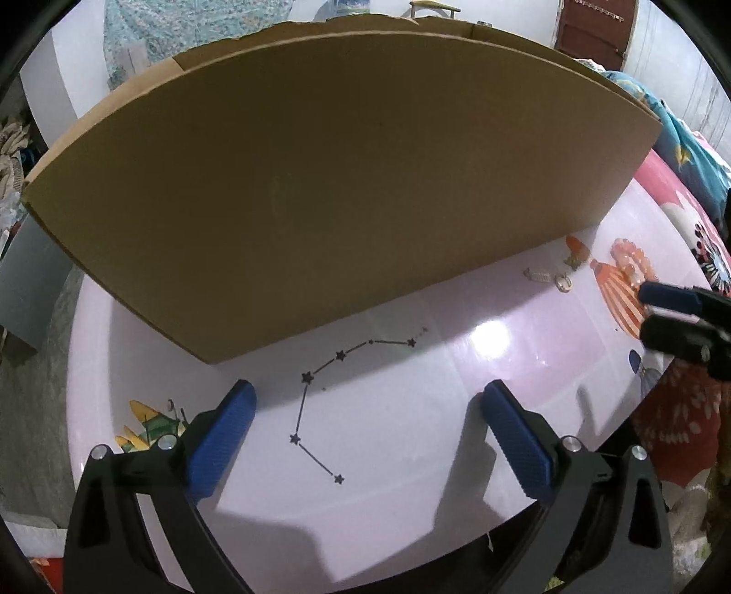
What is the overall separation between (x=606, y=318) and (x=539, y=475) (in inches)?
4.99

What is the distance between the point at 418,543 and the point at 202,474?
0.281 ft

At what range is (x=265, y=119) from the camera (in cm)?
4.1

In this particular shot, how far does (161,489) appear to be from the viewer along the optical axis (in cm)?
4.5

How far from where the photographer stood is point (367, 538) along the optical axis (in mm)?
85

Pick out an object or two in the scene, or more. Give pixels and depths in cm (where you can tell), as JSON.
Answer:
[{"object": "ring", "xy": [563, 283]}, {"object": "bare table", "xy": [410, 434], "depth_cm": 10.5}, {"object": "bracelet", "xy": [632, 261]}]

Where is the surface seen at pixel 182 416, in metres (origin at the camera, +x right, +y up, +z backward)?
(-0.085, -0.050, -0.105)

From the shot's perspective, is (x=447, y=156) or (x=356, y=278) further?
(x=356, y=278)

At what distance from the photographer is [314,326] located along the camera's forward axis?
0.406ft

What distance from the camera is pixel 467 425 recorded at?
106 millimetres

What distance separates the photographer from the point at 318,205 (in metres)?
0.07

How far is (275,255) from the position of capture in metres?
0.07

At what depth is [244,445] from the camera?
4.00 inches

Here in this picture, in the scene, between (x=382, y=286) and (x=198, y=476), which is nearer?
(x=198, y=476)

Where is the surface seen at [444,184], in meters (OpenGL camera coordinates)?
(0.023, 0.036, -0.074)

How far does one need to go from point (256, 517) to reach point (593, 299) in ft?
0.70

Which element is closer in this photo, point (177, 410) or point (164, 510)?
point (164, 510)

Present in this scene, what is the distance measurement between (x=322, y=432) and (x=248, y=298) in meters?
0.06
